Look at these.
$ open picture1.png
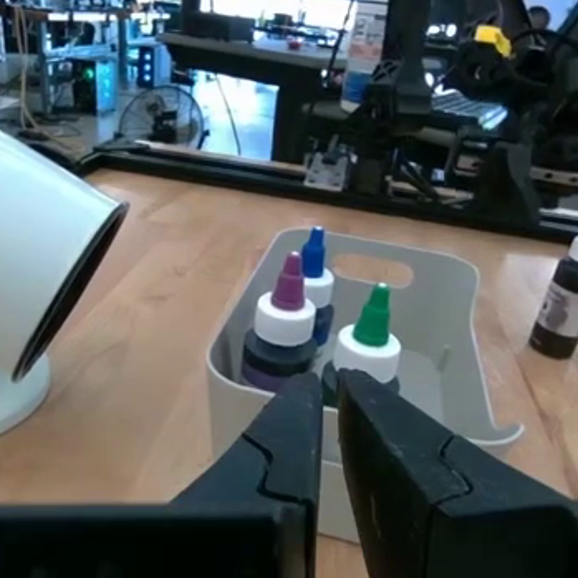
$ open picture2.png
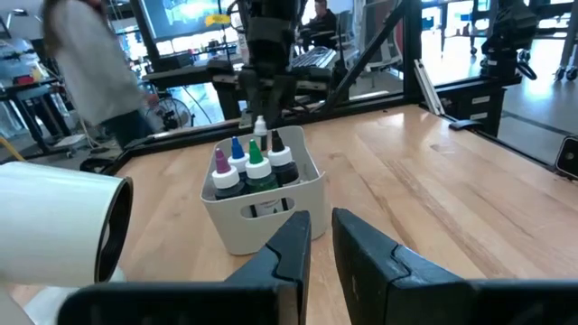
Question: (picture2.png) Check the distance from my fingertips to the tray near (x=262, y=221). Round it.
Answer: 22 cm

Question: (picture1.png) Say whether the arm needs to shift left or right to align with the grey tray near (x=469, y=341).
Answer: Right

